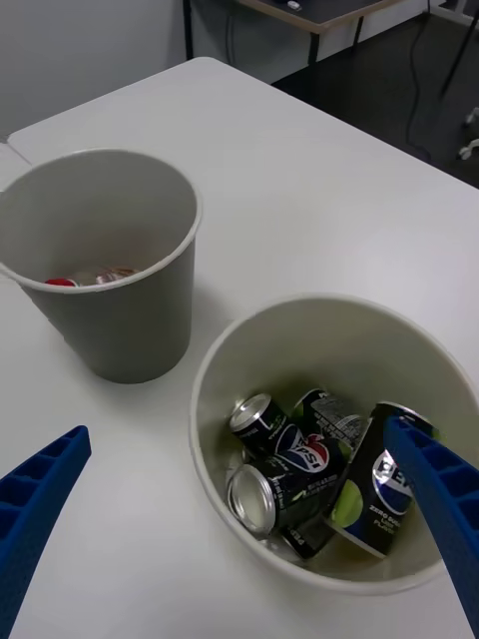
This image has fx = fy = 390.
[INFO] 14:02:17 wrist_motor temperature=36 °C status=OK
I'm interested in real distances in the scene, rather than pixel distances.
(1) Between point x=82, y=369 and point x=149, y=351, how far is it?
Solution: 5.1in
(2) distance from camera to point x=327, y=103?
Solution: 103.7in
(3) Looking at this photo, is point x=347, y=58 or the can at pixel x=285, y=449 farther from where the picture was taken?
Solution: point x=347, y=58
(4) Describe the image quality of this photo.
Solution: The photo is somewhat soft and grainy, but the main objects are easy to make out.
(5) Give me the range from the camera to point x=345, y=151.
Solution: 34.1in
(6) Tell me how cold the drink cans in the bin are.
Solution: I can't tell the temperature of the cans from a photo.
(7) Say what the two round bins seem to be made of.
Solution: Plastic, by the look of it
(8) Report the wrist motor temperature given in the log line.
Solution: 36 °C
